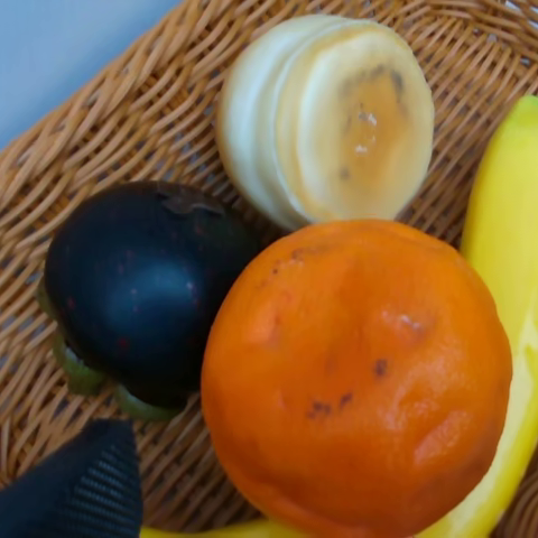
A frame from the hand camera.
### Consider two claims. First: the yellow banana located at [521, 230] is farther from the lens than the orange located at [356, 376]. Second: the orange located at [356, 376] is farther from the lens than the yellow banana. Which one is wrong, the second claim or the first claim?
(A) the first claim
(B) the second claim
(B) the second claim

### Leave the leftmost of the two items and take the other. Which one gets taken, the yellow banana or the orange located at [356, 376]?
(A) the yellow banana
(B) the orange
(A) the yellow banana

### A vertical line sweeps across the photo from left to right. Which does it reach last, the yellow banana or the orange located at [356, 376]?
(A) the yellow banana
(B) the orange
(A) the yellow banana

